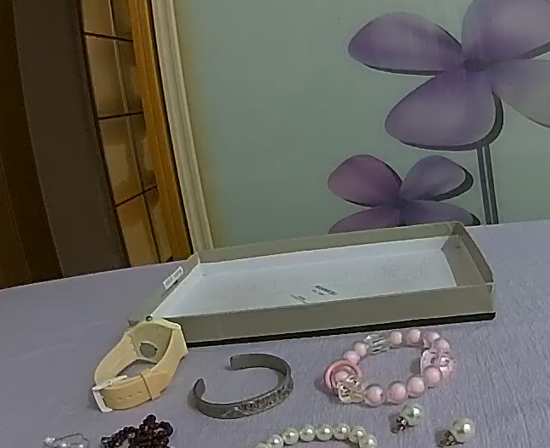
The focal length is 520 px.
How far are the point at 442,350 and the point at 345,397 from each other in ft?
0.24

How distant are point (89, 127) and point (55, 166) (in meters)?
0.46

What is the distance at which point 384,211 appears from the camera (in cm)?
95.7

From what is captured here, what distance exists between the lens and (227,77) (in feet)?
3.10

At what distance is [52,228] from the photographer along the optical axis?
2199mm

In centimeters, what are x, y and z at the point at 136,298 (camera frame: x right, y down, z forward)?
(-15.5, 7.8, 56.3)

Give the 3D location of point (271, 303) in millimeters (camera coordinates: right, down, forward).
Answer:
(-4, 71, 472)

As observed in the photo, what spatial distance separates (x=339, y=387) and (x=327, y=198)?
686 mm

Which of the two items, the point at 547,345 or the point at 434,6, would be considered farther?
the point at 434,6

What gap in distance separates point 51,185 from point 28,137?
1.024 ft

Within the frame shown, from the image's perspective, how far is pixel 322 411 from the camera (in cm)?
29.1

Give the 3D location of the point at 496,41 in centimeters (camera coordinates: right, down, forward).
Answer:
(38.1, -34.2, 84.3)

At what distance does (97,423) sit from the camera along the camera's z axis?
1.055ft

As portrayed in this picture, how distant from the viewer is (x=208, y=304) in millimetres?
496

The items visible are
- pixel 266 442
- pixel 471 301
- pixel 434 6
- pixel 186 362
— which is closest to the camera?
pixel 266 442

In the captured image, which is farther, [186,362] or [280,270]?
[280,270]

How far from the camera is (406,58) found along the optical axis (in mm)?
882

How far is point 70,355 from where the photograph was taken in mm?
444

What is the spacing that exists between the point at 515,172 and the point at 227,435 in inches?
31.55

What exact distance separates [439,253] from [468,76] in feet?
1.61

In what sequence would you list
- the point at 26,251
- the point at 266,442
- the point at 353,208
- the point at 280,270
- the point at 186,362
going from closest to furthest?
the point at 266,442, the point at 186,362, the point at 280,270, the point at 353,208, the point at 26,251

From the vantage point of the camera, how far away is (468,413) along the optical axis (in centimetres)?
25.8
